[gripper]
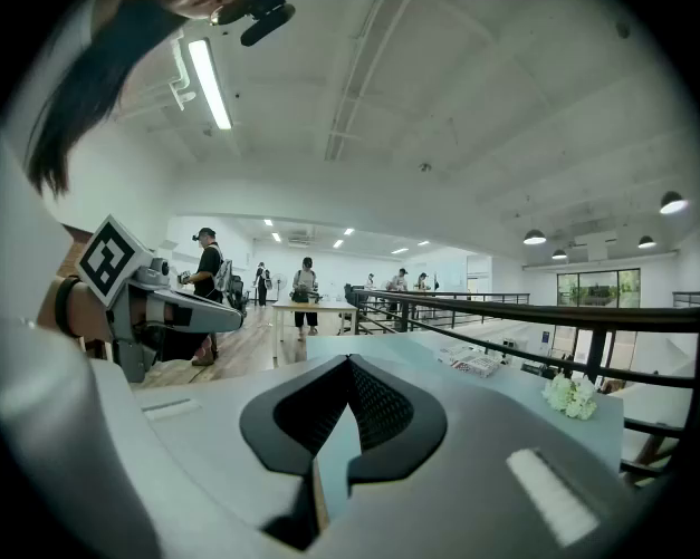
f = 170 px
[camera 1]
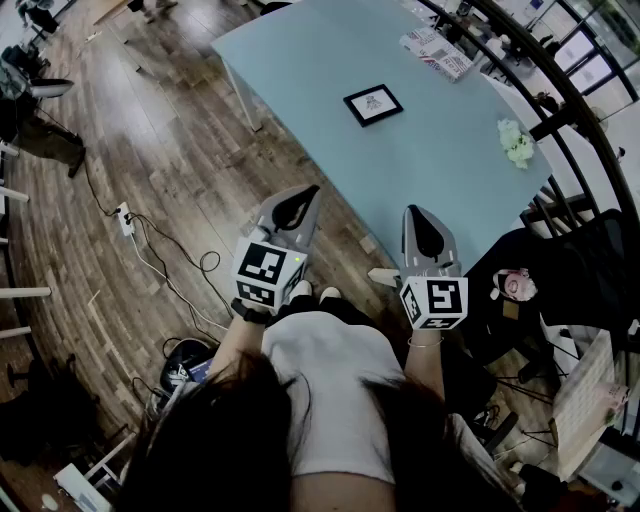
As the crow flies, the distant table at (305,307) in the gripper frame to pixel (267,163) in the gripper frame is 2.49 m.
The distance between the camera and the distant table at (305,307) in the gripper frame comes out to 2.17 m.
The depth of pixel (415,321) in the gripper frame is 1.35 m.
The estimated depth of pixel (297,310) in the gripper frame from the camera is 2.15 m.
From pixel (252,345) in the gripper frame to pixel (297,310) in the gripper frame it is 1.15 m.
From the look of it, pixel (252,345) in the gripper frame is 2.43 m from the camera.
